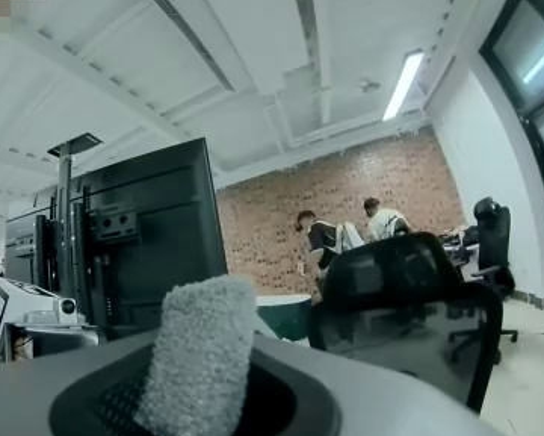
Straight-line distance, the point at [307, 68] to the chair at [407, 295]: 245 centimeters.
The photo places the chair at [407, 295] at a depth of 58 centimeters.
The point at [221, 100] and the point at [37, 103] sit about 196 centimeters from each other.
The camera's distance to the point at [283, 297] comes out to 328 centimeters.
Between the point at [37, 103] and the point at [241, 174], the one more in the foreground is the point at [37, 103].
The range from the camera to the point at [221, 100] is 234 centimeters.
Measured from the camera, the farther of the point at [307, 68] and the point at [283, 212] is the point at [283, 212].
